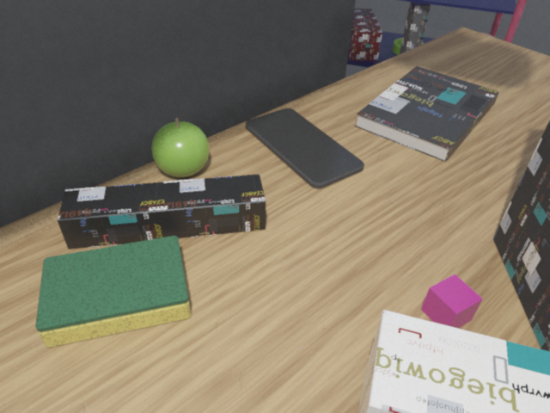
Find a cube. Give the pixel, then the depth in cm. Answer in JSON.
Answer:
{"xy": [451, 302], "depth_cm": 36.3}

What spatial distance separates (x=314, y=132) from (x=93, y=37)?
14.68 inches

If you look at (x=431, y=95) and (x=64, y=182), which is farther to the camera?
(x=64, y=182)

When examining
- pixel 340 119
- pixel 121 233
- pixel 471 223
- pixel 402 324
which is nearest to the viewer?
pixel 402 324

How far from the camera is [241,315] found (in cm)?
38.3

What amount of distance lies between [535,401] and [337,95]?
49.4 cm

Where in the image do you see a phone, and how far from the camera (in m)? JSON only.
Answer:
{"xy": [304, 148], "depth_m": 0.551}

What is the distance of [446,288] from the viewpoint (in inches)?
14.67

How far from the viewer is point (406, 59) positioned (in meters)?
0.764

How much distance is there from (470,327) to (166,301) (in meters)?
0.245

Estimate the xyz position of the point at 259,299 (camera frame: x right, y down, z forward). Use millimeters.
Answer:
(-13, 79, 395)

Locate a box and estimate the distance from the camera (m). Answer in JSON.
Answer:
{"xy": [161, 211], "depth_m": 0.420}

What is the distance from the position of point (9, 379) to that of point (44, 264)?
0.293ft

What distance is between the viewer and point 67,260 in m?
0.387

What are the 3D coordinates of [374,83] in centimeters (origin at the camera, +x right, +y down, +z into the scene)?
(14.8, -18.3, 69.7)

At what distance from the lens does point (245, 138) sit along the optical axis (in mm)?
579

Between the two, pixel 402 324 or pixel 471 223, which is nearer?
pixel 402 324

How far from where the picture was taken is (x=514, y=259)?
41.3 centimetres

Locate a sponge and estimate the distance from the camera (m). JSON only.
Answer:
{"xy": [111, 291], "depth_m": 0.364}

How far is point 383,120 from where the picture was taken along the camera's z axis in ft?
1.909

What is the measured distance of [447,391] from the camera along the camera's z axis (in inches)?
10.17
